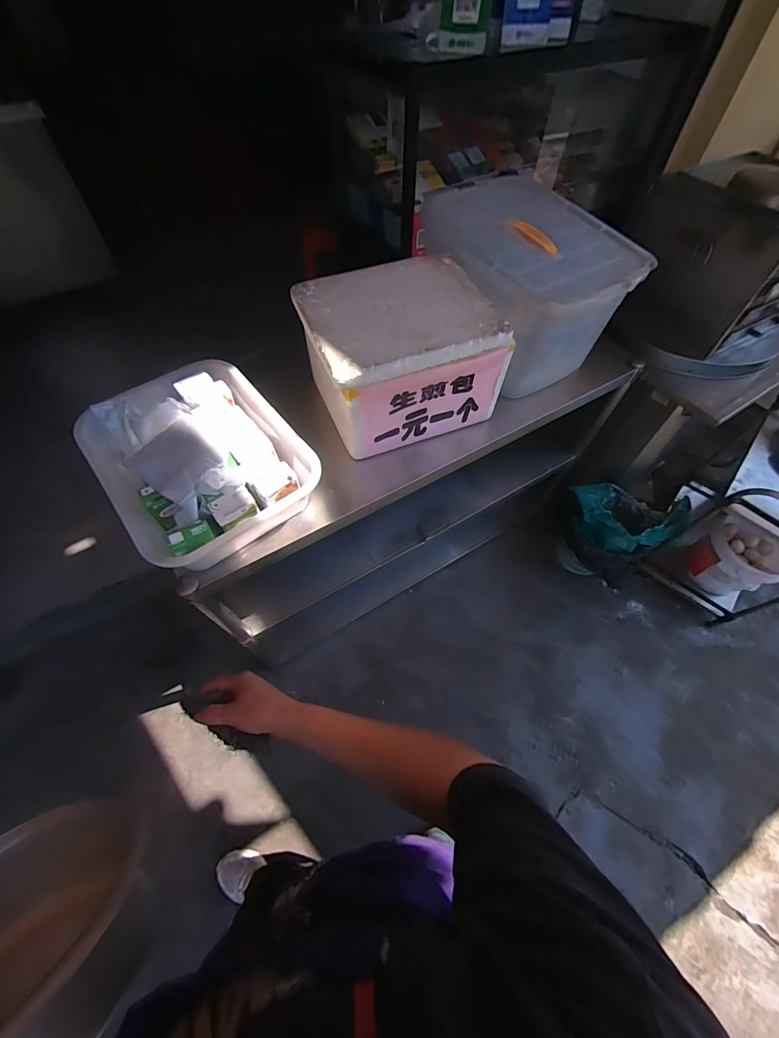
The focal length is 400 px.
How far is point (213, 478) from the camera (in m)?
0.681
